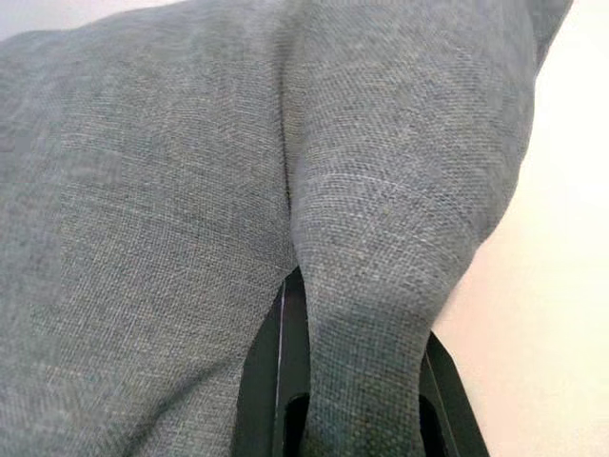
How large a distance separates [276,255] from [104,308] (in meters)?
0.042

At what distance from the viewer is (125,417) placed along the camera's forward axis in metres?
0.078

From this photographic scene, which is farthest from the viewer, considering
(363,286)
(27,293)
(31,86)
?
(31,86)

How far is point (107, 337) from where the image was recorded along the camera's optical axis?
84 millimetres

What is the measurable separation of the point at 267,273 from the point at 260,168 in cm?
2.9

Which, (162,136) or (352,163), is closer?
(352,163)

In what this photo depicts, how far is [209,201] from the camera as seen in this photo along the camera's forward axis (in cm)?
10.1

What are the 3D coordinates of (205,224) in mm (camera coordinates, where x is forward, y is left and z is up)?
(99, 25, 0)

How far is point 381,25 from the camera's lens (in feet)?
0.315

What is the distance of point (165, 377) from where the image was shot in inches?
3.26

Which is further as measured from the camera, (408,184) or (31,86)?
(31,86)

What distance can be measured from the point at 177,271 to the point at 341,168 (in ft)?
0.153

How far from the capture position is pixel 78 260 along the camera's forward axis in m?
0.089

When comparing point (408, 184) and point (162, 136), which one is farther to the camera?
point (162, 136)

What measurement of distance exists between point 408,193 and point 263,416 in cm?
4.6

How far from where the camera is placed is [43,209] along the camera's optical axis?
0.311 ft

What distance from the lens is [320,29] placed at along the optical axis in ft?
0.346

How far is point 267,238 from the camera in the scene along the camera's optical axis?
103 millimetres

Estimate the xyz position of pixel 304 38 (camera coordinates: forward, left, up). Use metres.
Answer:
(0.108, 0.000, 0.052)

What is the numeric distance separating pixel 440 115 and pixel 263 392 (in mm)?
65

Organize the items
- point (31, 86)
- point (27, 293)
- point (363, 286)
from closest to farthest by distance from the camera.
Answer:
point (363, 286)
point (27, 293)
point (31, 86)

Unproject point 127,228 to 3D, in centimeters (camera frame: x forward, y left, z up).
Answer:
(9.4, 4.3, -0.1)

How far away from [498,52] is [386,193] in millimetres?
52
